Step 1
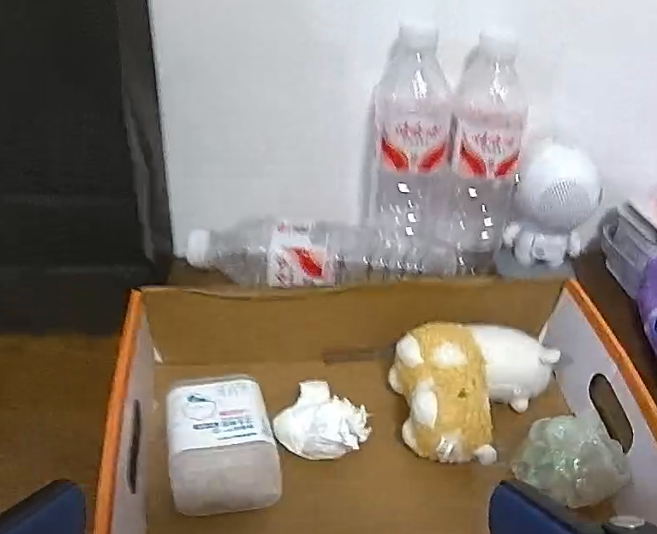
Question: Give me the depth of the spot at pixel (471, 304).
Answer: 472mm

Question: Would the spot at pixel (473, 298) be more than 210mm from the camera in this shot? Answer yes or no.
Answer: Yes

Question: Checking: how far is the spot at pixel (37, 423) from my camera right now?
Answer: 415mm

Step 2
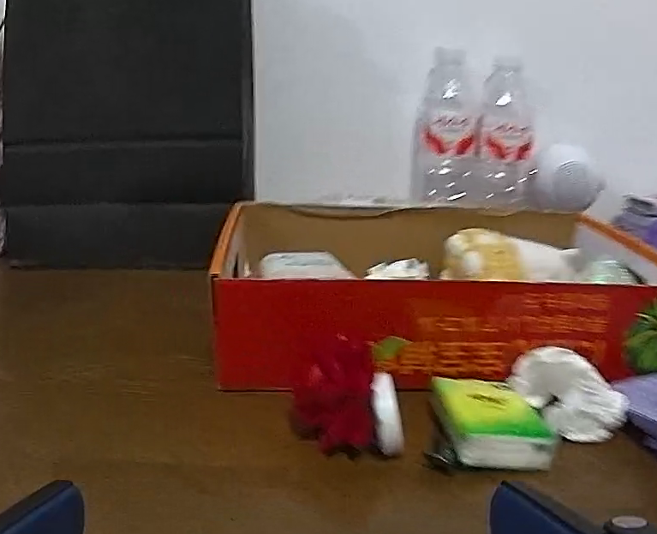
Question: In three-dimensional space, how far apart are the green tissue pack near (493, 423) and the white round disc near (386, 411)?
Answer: 56mm

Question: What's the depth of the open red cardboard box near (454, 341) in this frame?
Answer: 366mm

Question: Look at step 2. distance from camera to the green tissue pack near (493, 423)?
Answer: 298mm

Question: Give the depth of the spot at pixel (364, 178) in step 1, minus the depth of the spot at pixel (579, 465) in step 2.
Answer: 282mm

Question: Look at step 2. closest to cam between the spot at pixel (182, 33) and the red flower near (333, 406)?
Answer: The red flower near (333, 406)

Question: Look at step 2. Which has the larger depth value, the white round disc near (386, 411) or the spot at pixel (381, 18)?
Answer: The spot at pixel (381, 18)

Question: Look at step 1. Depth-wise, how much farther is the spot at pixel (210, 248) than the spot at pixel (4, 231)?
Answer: 87mm

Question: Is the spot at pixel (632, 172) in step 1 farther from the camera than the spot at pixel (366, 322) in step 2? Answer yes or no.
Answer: Yes

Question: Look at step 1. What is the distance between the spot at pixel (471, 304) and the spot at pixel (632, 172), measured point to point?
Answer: 272mm

